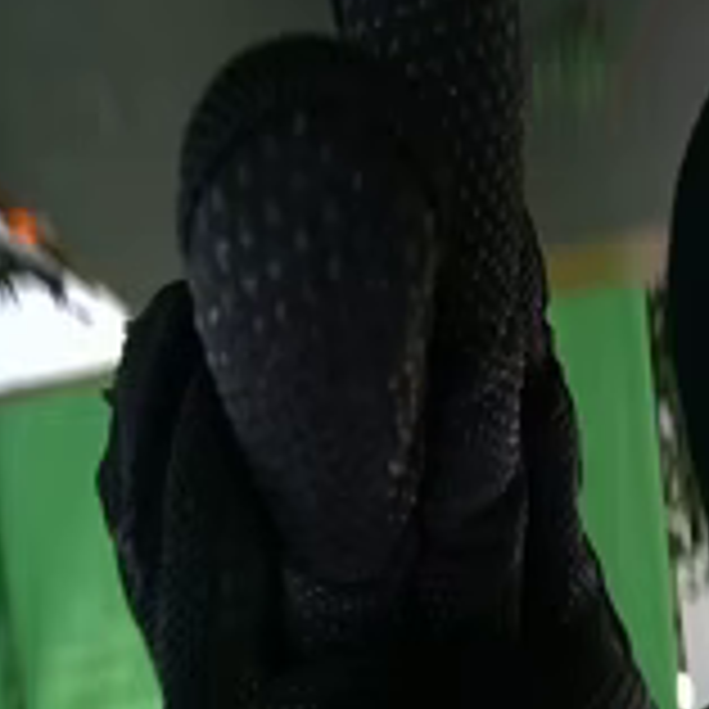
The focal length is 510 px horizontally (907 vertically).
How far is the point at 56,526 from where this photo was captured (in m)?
1.26

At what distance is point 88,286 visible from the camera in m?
0.28

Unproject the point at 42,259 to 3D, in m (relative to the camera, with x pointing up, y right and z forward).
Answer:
(0.025, -0.144, 0.247)

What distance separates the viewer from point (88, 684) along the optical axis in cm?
123.4

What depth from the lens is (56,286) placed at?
0.27m

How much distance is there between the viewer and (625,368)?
1338 millimetres

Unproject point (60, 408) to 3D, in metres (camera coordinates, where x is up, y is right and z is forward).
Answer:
(-0.073, -0.705, 1.284)

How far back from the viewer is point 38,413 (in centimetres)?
128.1

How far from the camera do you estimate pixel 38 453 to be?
4.175 feet

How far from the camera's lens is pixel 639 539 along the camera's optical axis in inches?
51.18

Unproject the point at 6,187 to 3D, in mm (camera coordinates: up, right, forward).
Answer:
(35, -130, 200)

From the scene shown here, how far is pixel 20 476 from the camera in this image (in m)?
1.26
